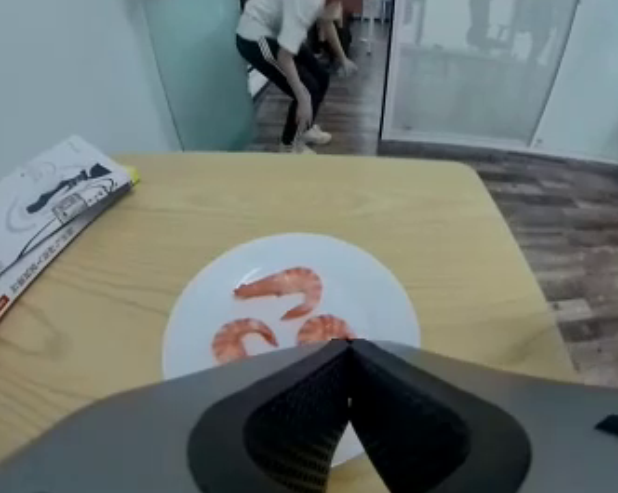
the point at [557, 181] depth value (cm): 135.7
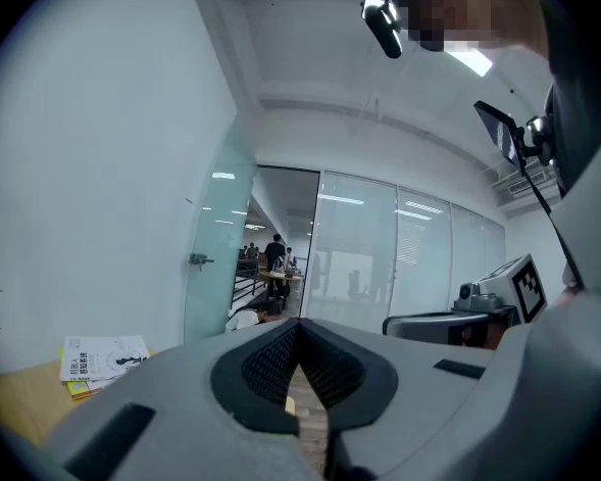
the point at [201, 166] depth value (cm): 100.4
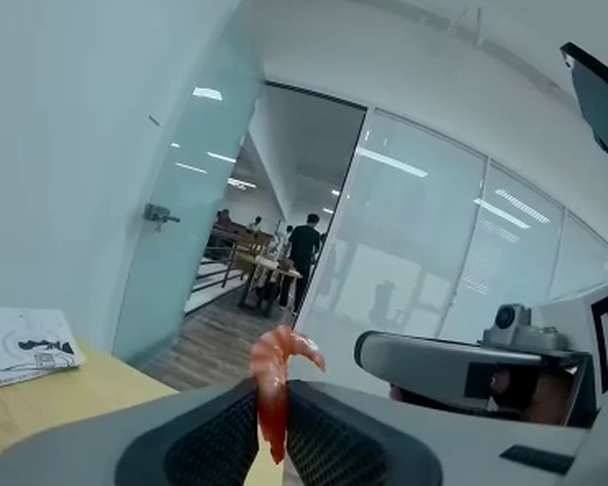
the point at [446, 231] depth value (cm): 187.4
